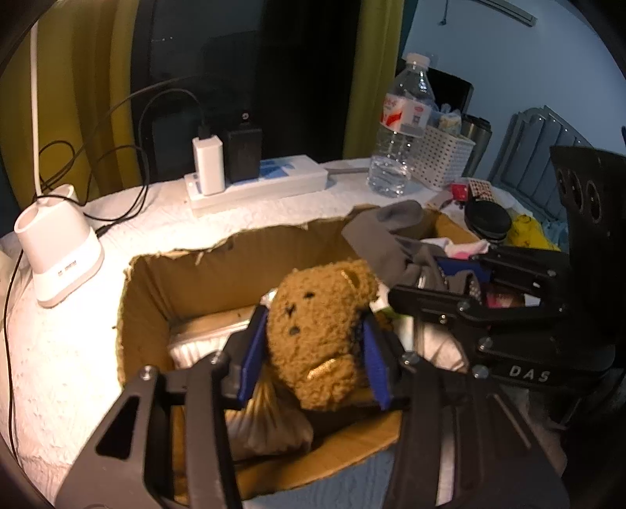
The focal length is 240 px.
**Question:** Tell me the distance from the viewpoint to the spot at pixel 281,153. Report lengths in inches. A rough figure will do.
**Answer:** About 33 in from the camera.

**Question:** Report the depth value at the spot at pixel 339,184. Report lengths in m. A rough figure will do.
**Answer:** The camera is 0.35 m from the spot at pixel 339,184.

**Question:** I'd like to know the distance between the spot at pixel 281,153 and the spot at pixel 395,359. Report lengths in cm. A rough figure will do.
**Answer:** Straight line: 89 cm.

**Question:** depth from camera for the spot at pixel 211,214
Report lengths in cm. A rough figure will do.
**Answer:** 26 cm or so.

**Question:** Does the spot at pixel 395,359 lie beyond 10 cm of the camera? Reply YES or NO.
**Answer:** NO

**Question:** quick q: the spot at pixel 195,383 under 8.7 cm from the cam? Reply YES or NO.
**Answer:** YES

